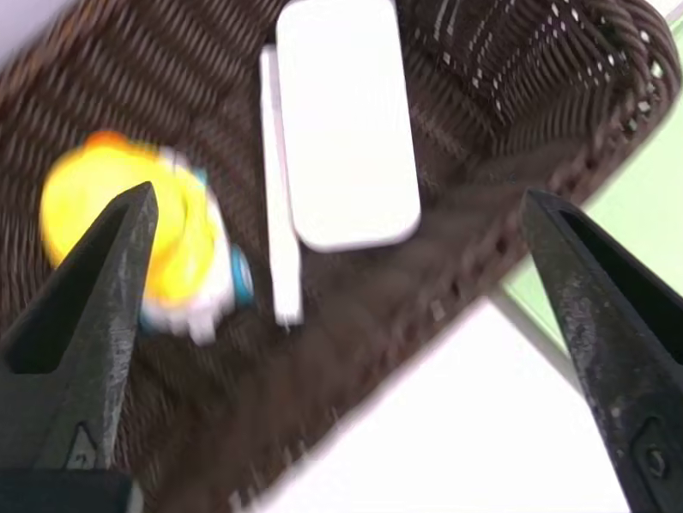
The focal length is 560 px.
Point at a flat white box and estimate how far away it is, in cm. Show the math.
Location: (348, 118)
Opposite edges: (283, 126), (409, 111)
Size in the image = sqrt((409 - 283)^2 + (126 - 111)^2) = 127 px
Physical size ≈ 6.1 cm
Depth = focal length * physical size / size in the image = 560 * 6.1 / 127 = 26.9 cm
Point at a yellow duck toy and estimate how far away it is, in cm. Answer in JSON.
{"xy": [181, 234], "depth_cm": 22.0}
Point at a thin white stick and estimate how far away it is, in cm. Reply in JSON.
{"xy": [278, 195], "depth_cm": 28.9}
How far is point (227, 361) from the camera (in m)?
0.296
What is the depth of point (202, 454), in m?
0.241
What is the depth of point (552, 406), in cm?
27.2
